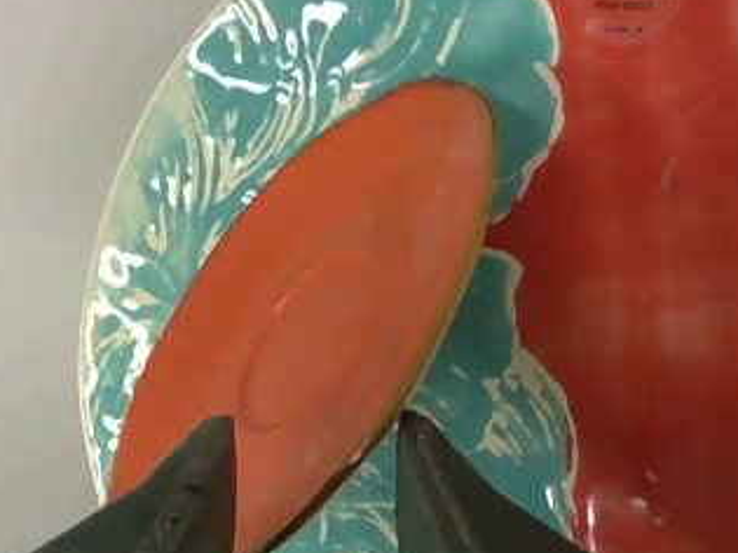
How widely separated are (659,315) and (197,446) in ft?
0.343

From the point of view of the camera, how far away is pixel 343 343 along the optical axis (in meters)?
0.164

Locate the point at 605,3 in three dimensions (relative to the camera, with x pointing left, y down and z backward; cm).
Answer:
(-4.8, -5.5, -19.1)

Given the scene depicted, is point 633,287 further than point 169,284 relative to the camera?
No

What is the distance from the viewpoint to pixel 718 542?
0.587ft

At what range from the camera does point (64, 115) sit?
0.258 metres

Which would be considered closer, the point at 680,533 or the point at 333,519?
the point at 680,533

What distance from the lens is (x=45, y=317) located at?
28.7 centimetres

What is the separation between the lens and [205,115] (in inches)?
9.53

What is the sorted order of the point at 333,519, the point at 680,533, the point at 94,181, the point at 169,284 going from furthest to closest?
the point at 94,181
the point at 169,284
the point at 333,519
the point at 680,533

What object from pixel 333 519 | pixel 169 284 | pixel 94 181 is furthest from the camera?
pixel 94 181

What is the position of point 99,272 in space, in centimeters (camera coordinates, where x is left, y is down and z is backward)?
(7.5, -0.1, -25.3)

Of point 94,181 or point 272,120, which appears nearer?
point 272,120

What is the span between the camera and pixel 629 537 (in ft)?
0.624

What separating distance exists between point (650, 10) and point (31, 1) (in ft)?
0.501

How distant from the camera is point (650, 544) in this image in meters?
0.188

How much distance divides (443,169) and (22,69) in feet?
0.449

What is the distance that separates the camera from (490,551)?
3.49 inches

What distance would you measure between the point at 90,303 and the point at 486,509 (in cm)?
17.8

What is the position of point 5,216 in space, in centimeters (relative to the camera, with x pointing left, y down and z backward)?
(10.6, -1.7, -26.5)

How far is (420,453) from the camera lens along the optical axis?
12.3 centimetres

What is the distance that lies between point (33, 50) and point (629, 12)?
0.153m
